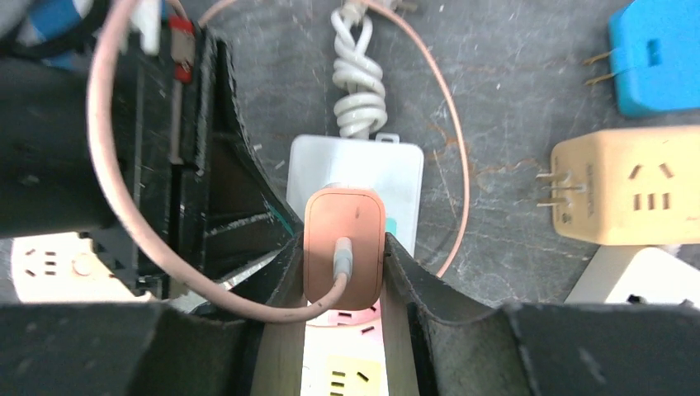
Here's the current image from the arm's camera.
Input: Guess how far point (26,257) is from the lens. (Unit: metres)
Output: 0.229 metres.
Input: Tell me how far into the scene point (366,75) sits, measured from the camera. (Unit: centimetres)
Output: 20.4 centimetres.
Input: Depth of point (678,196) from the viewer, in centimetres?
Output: 16.5 centimetres.
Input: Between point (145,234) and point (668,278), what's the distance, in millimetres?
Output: 246 millimetres.
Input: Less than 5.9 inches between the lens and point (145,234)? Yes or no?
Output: Yes.
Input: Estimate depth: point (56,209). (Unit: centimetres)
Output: 10.5 centimetres.
